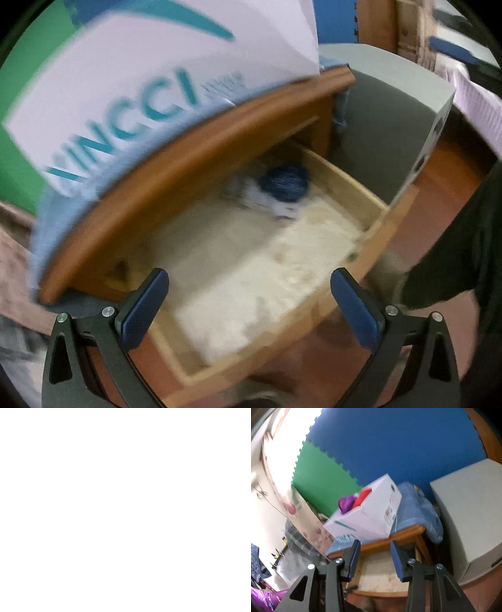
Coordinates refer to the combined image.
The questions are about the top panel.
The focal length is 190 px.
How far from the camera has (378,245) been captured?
0.187 m

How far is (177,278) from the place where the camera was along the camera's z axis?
30.5 centimetres

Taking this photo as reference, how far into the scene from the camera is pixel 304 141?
0.301m

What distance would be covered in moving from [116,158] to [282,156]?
0.296 metres

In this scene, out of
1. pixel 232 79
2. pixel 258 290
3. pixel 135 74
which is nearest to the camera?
pixel 135 74

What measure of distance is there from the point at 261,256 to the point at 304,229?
84 mm

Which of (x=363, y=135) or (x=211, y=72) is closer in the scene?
(x=211, y=72)

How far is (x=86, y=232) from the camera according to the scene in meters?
0.109

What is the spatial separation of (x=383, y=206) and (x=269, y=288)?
20.8 cm

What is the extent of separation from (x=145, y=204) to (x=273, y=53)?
155 mm

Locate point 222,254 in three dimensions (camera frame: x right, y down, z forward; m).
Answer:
(-0.046, 0.067, 0.315)

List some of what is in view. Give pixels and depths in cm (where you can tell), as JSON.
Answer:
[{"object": "pale garment", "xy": [251, 195], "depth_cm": 32.6}, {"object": "wooden drawer", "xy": [374, 219]}]

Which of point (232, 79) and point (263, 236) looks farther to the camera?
point (263, 236)

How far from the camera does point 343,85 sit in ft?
0.568

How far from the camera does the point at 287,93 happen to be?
146 mm

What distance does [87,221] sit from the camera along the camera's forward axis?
0.350 ft

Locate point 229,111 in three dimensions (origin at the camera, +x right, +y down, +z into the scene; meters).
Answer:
(-0.016, -0.078, 0.133)

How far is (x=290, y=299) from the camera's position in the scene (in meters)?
0.259
